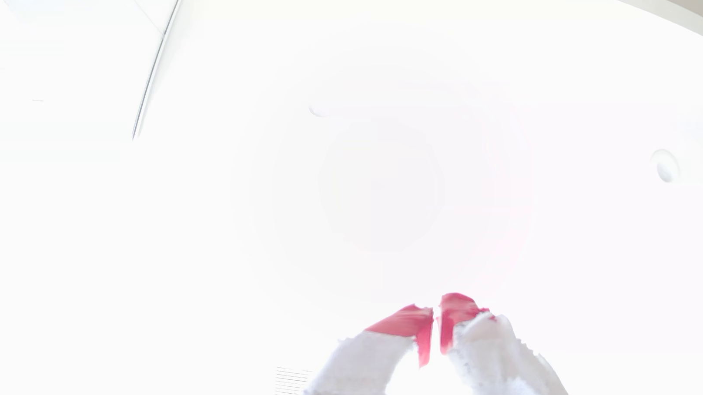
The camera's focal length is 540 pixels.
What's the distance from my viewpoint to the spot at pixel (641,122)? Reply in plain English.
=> In camera coordinates, the spot at pixel (641,122) has a depth of 34.7 centimeters.
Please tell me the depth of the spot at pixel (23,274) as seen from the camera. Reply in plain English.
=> The spot at pixel (23,274) lies at roughly 33.9 centimeters from the camera.
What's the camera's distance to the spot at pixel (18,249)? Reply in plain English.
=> The camera sees the spot at pixel (18,249) at a depth of 33.7 centimeters.
